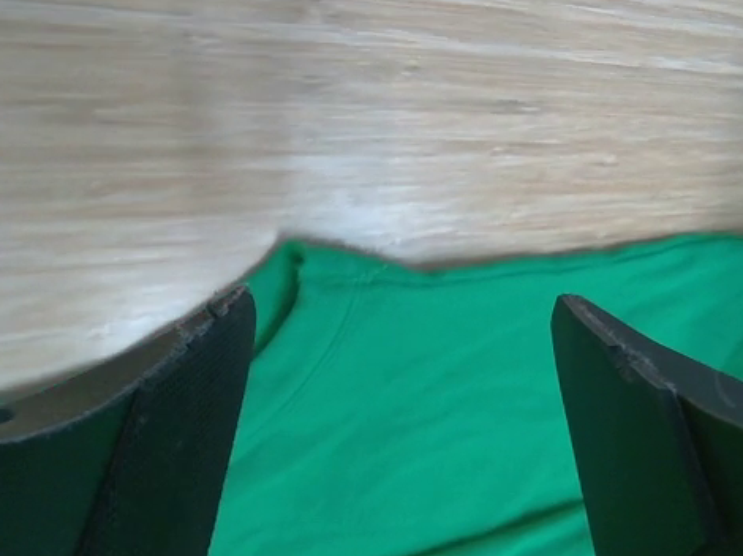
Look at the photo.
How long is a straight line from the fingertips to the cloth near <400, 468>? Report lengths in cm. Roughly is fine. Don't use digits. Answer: Fourteen centimetres.
